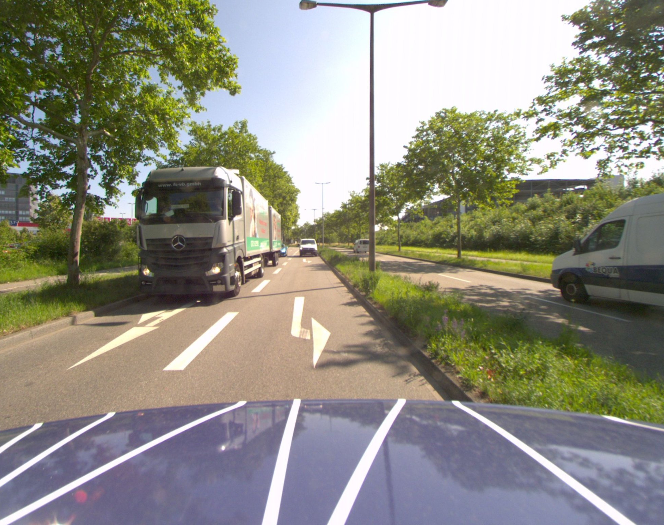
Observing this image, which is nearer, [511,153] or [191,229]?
[191,229]

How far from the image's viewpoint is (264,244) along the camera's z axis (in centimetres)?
1409

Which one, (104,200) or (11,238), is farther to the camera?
(11,238)

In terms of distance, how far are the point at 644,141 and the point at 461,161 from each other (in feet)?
33.4

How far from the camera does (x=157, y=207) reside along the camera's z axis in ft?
28.3

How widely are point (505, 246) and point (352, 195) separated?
121 feet

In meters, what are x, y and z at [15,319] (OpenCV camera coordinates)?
(-6.04, 1.10, 5.32)

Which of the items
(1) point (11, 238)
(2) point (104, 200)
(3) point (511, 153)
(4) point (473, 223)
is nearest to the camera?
(2) point (104, 200)

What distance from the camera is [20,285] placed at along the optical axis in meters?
12.0

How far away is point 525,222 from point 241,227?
110 feet

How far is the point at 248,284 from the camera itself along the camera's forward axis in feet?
39.8

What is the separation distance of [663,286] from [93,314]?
11.8 meters

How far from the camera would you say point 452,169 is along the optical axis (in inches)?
924

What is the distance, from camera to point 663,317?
26.2 ft

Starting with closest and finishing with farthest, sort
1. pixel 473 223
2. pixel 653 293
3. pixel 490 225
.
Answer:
pixel 653 293, pixel 490 225, pixel 473 223

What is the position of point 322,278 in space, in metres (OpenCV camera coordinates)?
(-0.49, 0.70, 14.00)

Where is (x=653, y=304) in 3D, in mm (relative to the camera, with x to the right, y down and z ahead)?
(6295, 790, 6983)

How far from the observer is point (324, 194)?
45.1m

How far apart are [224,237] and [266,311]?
2.15 meters

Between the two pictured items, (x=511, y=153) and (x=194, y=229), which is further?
(x=511, y=153)

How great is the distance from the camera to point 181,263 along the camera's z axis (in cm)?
750

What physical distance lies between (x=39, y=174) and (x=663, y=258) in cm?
1676

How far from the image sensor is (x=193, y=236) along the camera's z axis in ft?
24.4
